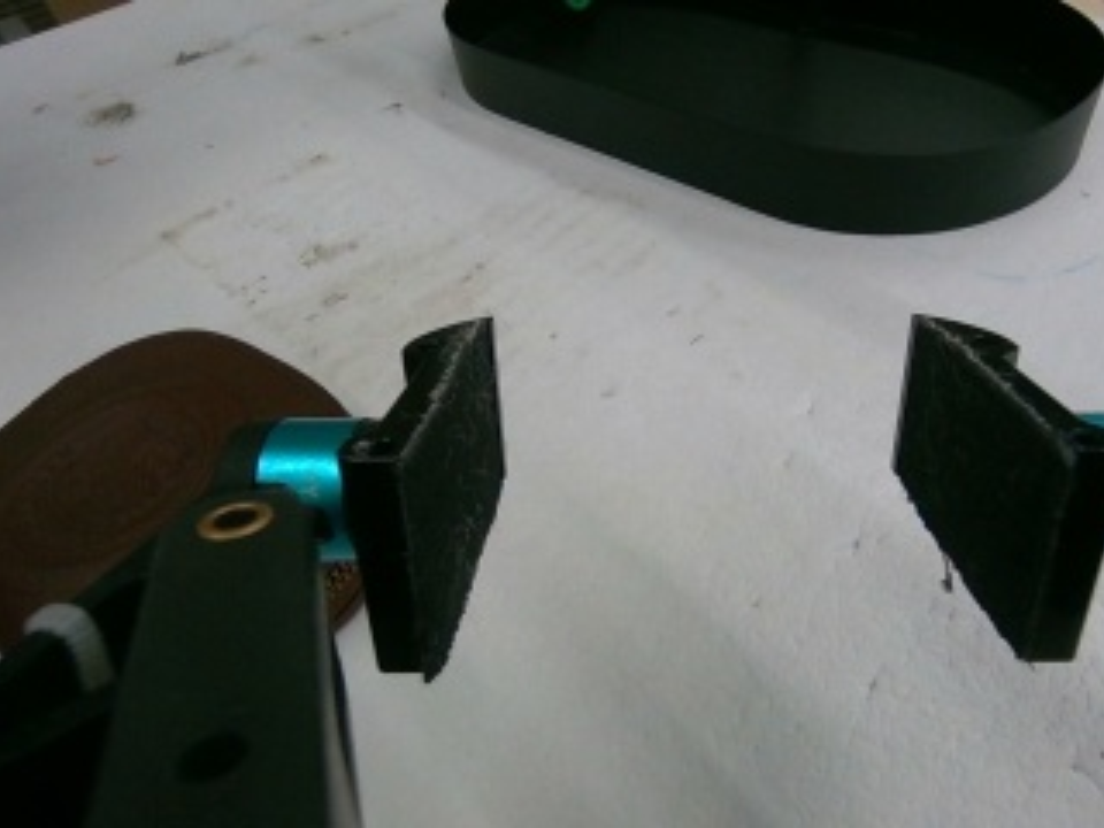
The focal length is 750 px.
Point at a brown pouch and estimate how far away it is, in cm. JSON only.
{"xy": [36, 512], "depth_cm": 16.8}
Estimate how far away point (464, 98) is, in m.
0.353
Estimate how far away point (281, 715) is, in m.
0.051
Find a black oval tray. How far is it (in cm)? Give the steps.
Position in the image: (881, 115)
Opposite edges: (515, 117), (1088, 117)
Size in the image = 1088 − 515 = 573 px
Real size ≈ 21.7 cm
Distance = focal length × real size / size in the image = 750 × 21.7 / 573 = 28.4 cm
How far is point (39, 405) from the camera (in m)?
0.192
